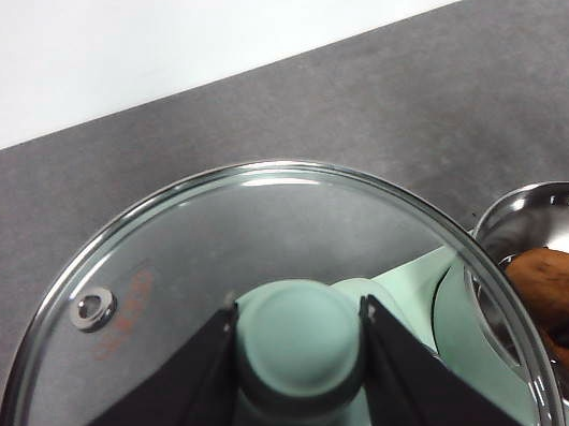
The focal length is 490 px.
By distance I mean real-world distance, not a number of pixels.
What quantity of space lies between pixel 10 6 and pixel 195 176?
34.8 centimetres

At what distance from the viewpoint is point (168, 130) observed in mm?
538

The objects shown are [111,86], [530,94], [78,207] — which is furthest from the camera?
[530,94]

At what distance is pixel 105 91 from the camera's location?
1.717 ft

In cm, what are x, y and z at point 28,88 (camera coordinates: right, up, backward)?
(-24.7, 12.1, -47.9)

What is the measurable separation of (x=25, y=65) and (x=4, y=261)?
181mm

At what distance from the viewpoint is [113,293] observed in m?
0.156

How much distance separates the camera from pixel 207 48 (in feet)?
1.764

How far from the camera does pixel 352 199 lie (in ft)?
0.592

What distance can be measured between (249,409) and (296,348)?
0.72 inches

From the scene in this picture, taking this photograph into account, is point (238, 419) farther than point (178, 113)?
No

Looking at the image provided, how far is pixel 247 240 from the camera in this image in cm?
17.4

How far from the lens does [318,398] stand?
0.098 m

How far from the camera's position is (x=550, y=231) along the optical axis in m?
0.343

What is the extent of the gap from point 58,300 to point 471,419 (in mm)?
126

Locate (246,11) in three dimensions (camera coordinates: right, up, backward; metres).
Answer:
(-0.041, 0.218, -0.522)

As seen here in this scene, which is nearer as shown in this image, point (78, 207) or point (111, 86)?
point (78, 207)
